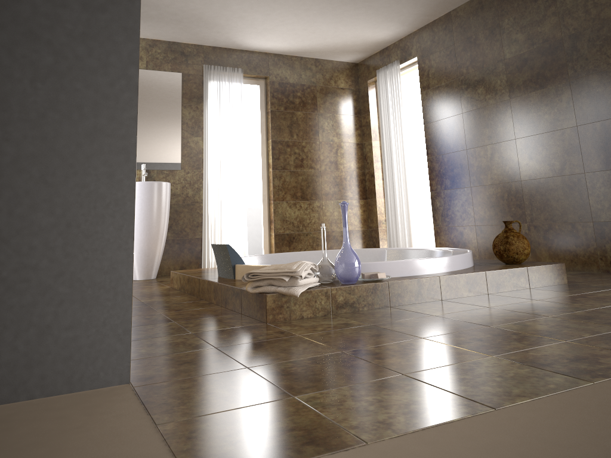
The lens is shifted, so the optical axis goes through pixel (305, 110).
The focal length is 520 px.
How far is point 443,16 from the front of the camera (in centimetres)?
536

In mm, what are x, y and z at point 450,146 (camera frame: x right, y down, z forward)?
(1445, 359, 5148)

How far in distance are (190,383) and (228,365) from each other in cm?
19

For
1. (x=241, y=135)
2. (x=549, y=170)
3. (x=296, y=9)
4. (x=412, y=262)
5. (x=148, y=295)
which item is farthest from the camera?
(x=241, y=135)

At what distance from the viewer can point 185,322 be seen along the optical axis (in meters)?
2.42

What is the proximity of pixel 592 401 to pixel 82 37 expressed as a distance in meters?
1.67

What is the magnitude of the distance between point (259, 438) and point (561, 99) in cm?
375

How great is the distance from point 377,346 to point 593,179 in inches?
108

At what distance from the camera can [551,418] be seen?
1072 mm

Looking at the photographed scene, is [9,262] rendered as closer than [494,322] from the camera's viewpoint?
Yes

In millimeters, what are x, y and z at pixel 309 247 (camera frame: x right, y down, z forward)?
(52, 1576, 5942)

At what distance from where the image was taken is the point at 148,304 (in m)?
3.10

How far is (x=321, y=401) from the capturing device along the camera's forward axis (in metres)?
1.24

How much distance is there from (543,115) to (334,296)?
104 inches

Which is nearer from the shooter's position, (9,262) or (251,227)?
(9,262)

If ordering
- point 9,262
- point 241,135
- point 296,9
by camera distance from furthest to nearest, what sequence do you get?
1. point 241,135
2. point 296,9
3. point 9,262

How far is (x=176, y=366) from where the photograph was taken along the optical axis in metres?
1.63

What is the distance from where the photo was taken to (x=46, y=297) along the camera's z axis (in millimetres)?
1423

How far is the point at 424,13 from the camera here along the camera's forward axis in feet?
17.4

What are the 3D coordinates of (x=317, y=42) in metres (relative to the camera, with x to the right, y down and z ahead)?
(0.14, -0.79, 5.97)

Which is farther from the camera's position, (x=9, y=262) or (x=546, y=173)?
(x=546, y=173)

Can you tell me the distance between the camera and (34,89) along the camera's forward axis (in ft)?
5.00

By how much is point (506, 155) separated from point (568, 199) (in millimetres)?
684
